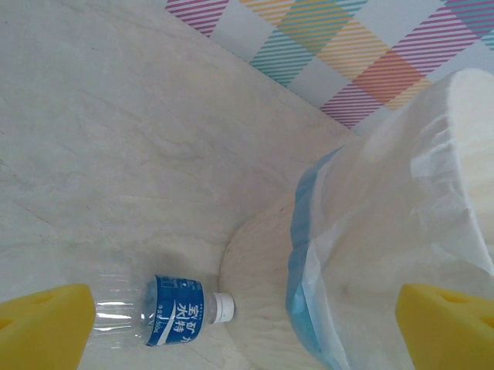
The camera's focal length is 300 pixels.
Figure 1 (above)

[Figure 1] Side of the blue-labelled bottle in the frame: left.
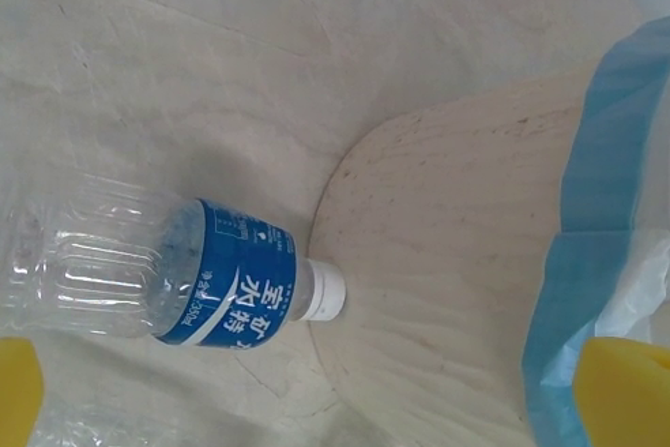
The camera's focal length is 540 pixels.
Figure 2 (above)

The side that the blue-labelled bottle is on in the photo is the left.
